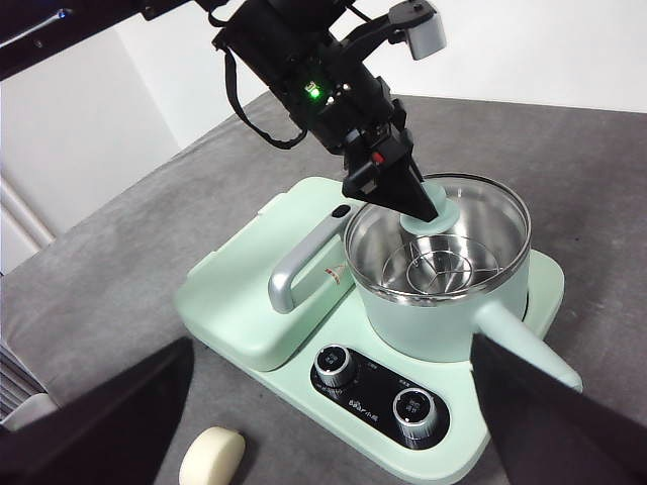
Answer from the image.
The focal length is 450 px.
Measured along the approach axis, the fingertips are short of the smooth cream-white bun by 20 cm.
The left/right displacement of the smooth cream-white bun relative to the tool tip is 10 cm to the left.
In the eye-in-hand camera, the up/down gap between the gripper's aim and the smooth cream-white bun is 25 cm down.
